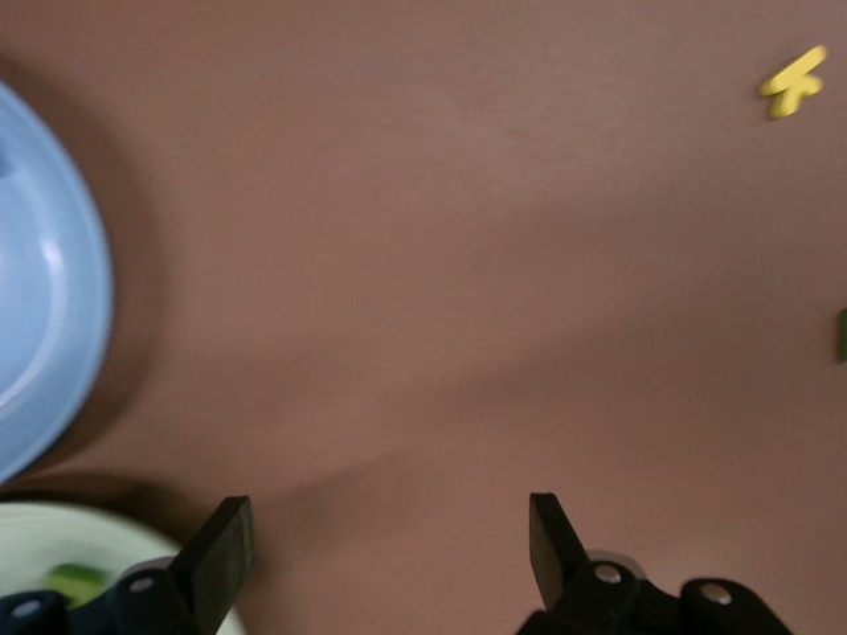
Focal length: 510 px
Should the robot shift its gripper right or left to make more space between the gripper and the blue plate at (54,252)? Right
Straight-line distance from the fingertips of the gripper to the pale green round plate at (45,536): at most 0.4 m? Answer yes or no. Yes
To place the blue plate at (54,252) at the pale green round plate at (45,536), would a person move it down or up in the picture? Down
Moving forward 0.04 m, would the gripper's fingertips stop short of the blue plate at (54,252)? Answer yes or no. Yes
